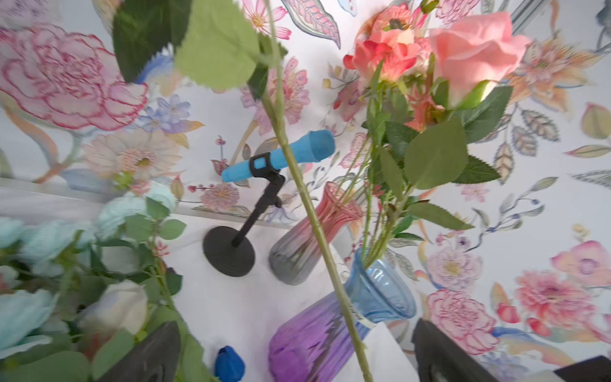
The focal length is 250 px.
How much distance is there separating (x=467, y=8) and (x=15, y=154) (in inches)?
35.10

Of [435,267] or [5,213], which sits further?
[435,267]

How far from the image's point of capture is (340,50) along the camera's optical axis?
48.8 centimetres

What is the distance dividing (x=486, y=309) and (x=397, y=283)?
0.43 meters

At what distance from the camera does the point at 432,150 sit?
0.21 meters

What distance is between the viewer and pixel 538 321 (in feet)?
1.83

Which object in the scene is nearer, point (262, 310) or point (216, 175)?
point (262, 310)

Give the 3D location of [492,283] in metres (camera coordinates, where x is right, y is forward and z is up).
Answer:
(0.461, 0.620, -0.216)

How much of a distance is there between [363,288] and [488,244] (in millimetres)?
520

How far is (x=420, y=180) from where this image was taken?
0.738 ft

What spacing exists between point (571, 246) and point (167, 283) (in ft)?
2.63

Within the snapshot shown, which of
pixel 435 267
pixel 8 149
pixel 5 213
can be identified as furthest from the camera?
pixel 435 267

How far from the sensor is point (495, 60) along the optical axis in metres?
0.16

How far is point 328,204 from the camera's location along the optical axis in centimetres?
48.6

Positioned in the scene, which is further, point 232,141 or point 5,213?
point 232,141

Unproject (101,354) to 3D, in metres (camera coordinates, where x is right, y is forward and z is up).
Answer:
(-0.166, 0.192, -0.125)

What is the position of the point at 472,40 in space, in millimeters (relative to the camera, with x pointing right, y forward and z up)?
(106, 163, 90)

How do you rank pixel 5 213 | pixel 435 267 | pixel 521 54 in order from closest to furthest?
pixel 521 54
pixel 5 213
pixel 435 267

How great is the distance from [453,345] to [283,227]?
67.7 cm

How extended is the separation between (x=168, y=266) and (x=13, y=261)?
0.560 feet

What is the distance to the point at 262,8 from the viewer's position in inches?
14.92

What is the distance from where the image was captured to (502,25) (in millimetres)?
166

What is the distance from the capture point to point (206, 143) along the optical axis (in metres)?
0.47
